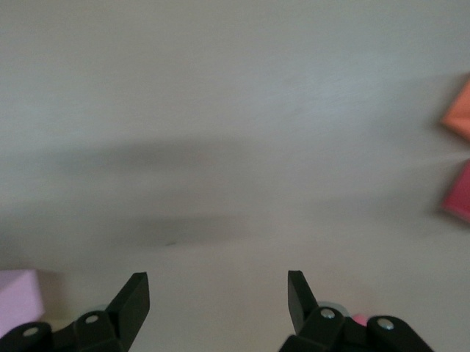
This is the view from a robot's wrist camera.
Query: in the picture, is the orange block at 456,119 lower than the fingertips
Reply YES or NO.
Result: NO
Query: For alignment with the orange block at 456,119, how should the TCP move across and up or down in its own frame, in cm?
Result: right 24.2 cm, up 10.5 cm
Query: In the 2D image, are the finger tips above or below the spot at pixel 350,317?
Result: above
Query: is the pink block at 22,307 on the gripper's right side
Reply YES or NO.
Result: NO
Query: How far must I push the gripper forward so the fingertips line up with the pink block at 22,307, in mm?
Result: about 144 mm
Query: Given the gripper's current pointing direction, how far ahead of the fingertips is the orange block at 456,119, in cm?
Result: about 14.2 cm
